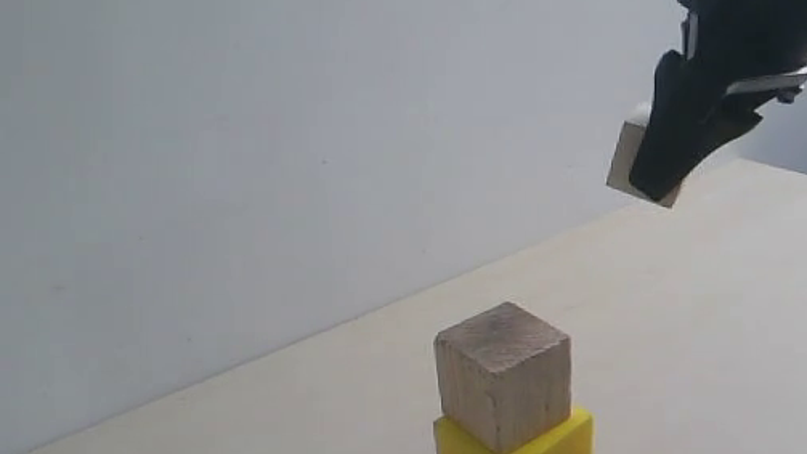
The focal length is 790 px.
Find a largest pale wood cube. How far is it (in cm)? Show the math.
Location: (502, 361)
Opposite edges: (477, 314), (535, 436)
Size in pixels = √((535 - 477)² + (436 - 314)²) = 135 px
Physical size ≈ 6.8 cm
Depth = focal length · physical size / size in pixels = 790 · 6.8 / 135 = 39.8 cm
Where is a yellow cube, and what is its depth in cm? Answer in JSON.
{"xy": [560, 453], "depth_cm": 40.1}
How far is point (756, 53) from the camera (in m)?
0.33
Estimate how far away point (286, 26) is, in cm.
64.8
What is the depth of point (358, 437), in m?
0.63
